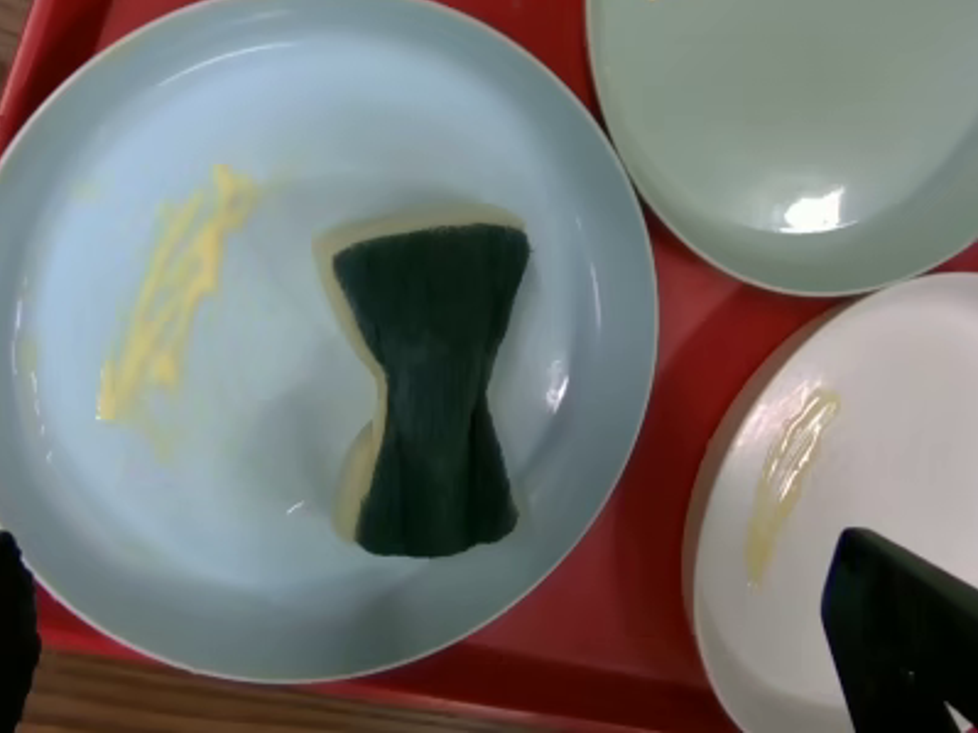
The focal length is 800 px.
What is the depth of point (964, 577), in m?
0.313
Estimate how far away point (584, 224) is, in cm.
23.1
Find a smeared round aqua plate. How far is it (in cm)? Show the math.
Position in the image: (136, 491)
Edges: (98, 57), (507, 609)
Apparent size = √((507 - 98)² + (609 - 57)²) = 687 px
Real size ≈ 18.5 cm
Depth = focal length · real size / apparent size = 800 · 18.5 / 687 = 21.5 cm
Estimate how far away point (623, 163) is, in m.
0.220
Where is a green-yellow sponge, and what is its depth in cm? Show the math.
Position in the image: (430, 420)
Edges: (425, 207), (425, 555)
Apparent size = 555 - 207 = 348 px
Real size ≈ 9.4 cm
Depth = focal length · real size / apparent size = 800 · 9.4 / 348 = 21.6 cm
